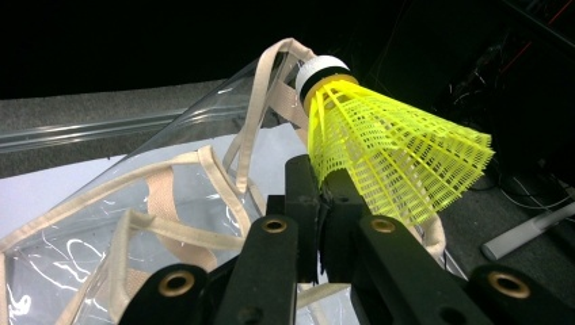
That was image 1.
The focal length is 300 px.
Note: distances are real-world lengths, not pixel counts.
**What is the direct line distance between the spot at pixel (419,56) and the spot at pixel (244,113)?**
127.8 centimeters

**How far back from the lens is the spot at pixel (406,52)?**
125.3 centimeters

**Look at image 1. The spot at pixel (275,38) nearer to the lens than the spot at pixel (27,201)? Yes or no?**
No

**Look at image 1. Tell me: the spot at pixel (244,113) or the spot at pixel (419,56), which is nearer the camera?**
The spot at pixel (244,113)

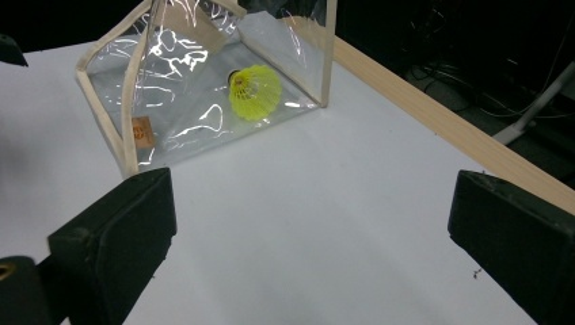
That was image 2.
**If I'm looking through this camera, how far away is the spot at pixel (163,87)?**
36.9 centimeters

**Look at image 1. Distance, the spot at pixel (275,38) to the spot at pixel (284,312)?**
119.2 centimeters

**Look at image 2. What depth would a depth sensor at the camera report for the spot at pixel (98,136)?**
31.7 centimeters

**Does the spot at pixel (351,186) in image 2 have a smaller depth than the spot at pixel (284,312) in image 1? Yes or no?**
No

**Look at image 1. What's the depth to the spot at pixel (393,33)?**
117.2 centimeters

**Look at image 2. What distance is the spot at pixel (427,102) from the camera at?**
45.2 centimeters

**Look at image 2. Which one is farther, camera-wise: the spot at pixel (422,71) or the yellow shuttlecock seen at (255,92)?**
The spot at pixel (422,71)

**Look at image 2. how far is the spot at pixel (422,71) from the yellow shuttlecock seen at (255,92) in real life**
166.7 centimeters

